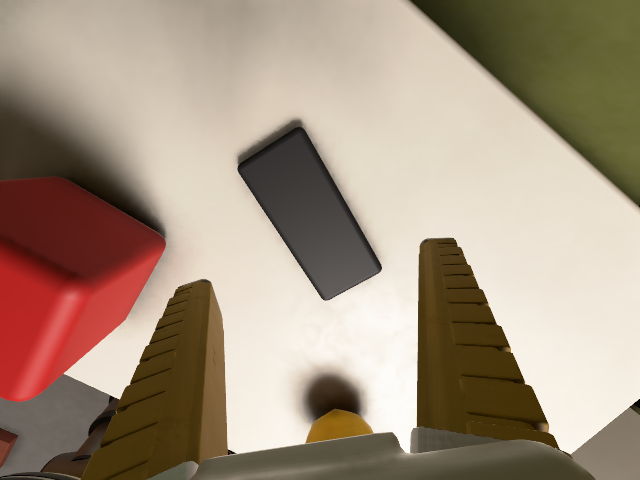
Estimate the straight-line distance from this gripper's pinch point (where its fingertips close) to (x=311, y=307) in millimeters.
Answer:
183

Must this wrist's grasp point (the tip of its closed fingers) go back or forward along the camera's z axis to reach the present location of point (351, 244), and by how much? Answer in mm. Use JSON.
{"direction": "forward", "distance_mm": 135}

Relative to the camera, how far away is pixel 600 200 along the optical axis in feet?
1.01

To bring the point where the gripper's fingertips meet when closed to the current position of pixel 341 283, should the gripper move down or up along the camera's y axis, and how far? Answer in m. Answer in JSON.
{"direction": "down", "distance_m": 0.025}

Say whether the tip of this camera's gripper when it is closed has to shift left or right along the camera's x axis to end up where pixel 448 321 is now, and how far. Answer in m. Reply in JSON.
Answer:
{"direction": "right", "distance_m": 0.041}

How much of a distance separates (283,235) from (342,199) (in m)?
0.07

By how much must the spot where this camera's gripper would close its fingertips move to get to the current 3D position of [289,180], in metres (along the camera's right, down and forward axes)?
(-0.029, -0.084, 0.115)

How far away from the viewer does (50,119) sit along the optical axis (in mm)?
275

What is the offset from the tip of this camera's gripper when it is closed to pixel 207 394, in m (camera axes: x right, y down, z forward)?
(-0.032, 0.022, -0.084)

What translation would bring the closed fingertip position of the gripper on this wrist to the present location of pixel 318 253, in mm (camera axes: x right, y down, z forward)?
(0, -9, 138)

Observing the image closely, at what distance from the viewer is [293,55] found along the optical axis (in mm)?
263

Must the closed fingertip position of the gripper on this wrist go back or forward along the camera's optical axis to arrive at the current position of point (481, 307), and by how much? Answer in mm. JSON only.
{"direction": "back", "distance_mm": 79}

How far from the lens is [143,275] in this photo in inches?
11.23

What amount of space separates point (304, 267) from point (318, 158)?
11.7 centimetres

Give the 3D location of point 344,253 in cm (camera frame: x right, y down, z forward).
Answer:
(2.7, 1.5, 30.5)

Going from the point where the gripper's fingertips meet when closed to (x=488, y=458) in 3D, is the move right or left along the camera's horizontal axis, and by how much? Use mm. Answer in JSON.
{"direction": "right", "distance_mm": 25}

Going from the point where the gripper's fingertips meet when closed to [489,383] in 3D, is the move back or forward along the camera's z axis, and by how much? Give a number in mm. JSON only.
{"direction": "back", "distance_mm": 105}

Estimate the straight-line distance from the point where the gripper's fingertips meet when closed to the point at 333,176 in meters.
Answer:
0.16

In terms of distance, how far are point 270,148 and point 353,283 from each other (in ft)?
0.55

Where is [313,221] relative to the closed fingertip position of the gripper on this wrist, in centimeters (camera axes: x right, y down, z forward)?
(-0.5, -4.4, 12.7)
